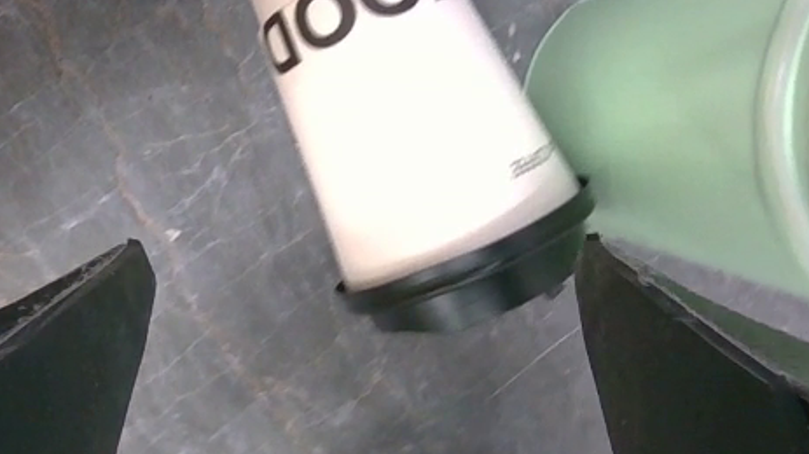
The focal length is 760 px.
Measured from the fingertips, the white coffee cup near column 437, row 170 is 6.8 centimetres away.
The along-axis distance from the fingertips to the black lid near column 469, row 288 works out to 2.5 centimetres.
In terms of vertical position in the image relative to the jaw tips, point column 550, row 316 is further down.
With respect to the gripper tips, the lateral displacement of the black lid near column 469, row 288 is 2.9 centimetres to the right.
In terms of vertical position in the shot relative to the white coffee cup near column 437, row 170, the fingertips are further down.
